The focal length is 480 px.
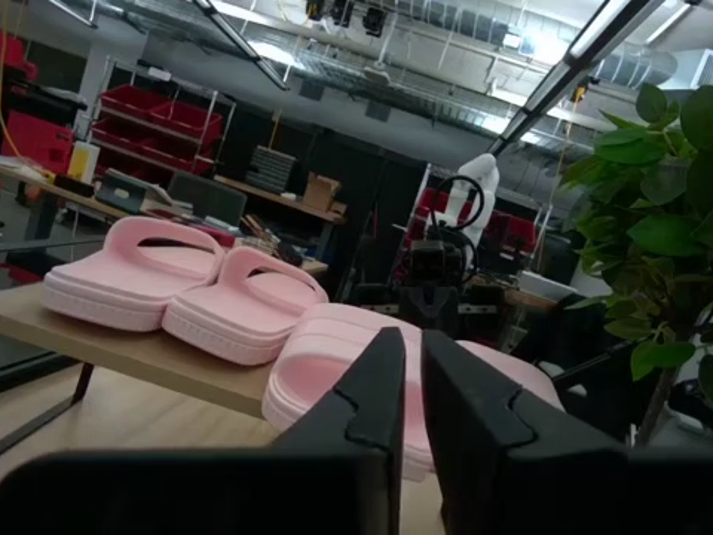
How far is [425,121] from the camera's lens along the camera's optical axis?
4883mm

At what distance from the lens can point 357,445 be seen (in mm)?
58

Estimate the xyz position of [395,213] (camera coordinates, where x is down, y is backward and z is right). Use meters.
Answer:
(-0.531, -4.739, 0.389)

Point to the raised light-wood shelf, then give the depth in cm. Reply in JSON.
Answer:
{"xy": [115, 349], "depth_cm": 30.4}

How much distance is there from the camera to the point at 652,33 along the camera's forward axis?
322.7 centimetres

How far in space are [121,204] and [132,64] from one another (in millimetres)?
3305

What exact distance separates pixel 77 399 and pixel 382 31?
431.4cm

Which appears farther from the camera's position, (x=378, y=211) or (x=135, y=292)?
(x=378, y=211)

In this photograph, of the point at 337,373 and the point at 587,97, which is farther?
the point at 587,97

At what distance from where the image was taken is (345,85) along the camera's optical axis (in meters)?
4.820

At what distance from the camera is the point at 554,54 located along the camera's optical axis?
3.459 metres

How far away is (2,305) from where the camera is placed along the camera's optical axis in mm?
320

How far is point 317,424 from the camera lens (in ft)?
0.213

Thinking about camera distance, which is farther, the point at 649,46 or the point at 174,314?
the point at 649,46

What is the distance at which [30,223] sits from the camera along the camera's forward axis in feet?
9.296

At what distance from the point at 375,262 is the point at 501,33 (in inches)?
87.75

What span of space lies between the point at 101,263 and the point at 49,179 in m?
2.352

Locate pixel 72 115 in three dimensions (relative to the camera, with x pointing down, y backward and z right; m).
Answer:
(-0.934, -2.992, -1.745)
